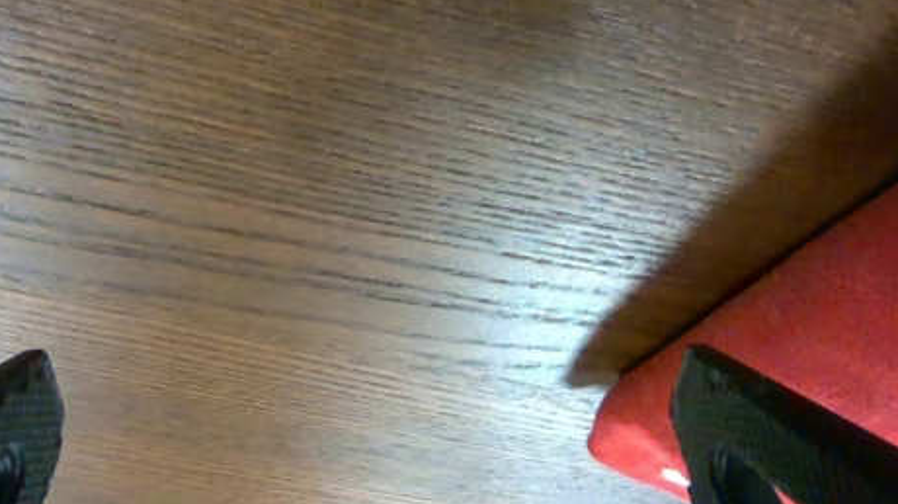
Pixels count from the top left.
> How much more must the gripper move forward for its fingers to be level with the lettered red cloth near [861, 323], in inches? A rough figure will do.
1 in
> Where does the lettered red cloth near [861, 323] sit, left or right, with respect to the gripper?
right
